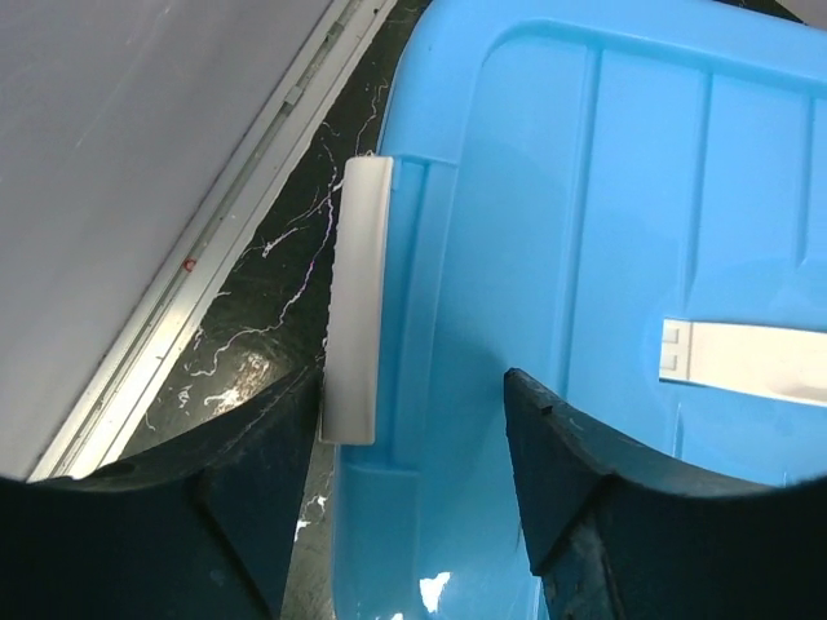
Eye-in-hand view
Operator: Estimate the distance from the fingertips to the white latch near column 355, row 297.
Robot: 2.9 cm
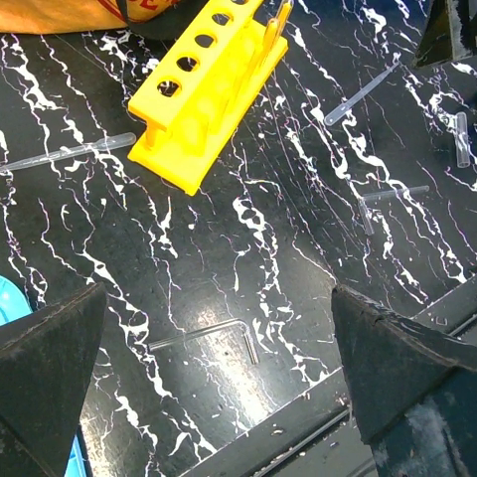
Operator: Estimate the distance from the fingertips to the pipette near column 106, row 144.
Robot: 30.3 cm
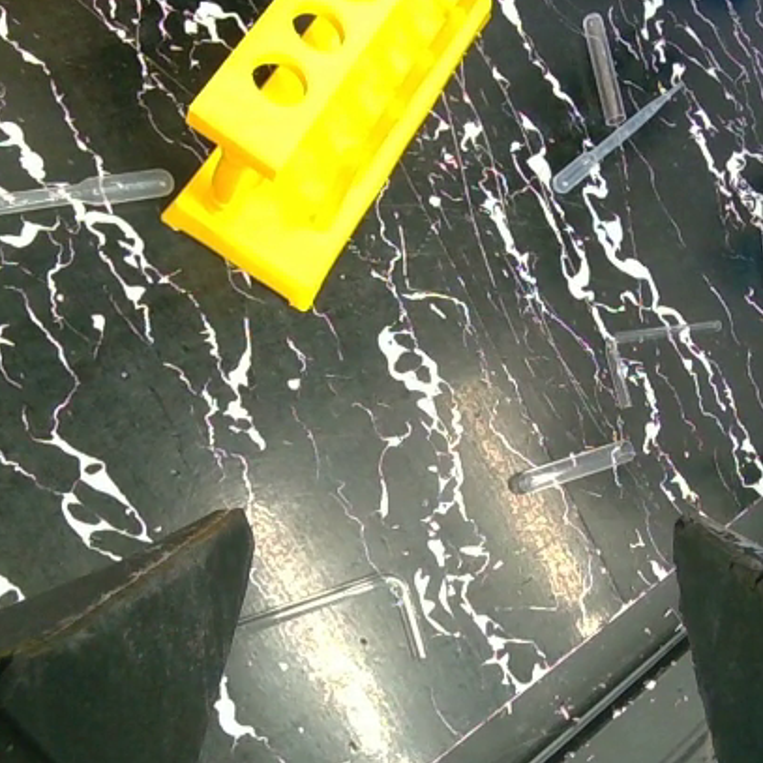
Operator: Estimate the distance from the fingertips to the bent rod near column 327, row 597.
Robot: 21.7 cm
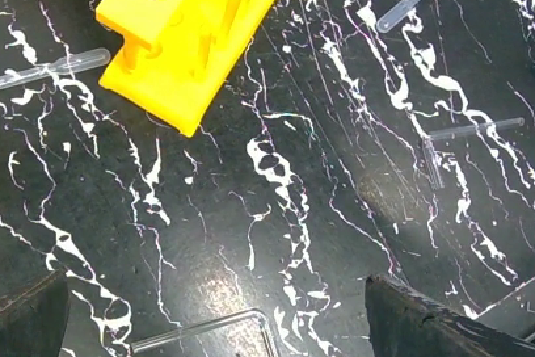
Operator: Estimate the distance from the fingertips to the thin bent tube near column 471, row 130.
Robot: 35.6 cm
